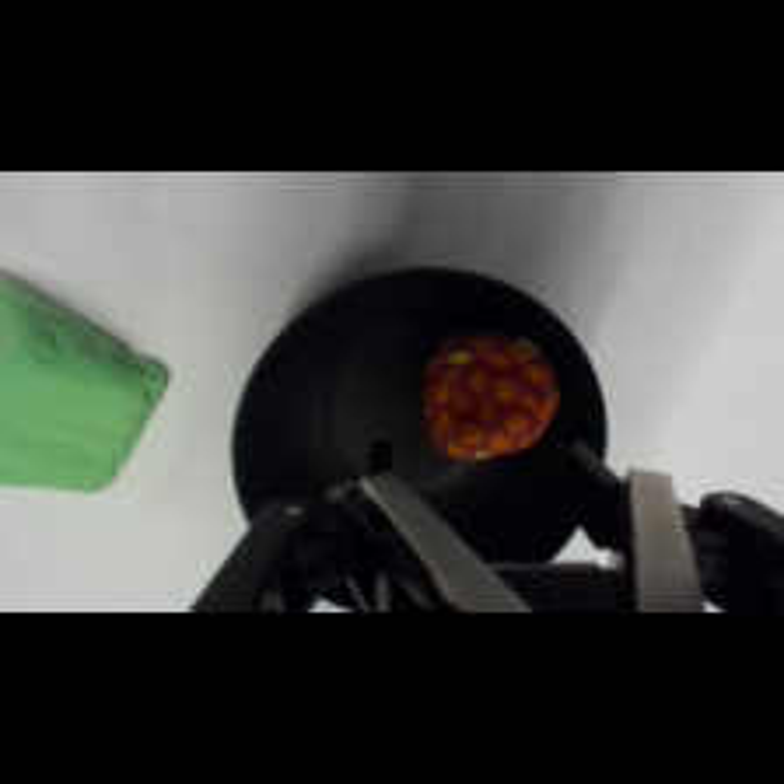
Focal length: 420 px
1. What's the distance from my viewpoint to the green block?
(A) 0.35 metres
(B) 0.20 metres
B
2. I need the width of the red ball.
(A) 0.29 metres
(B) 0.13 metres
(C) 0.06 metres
C
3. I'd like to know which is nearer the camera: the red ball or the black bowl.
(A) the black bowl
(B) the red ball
B
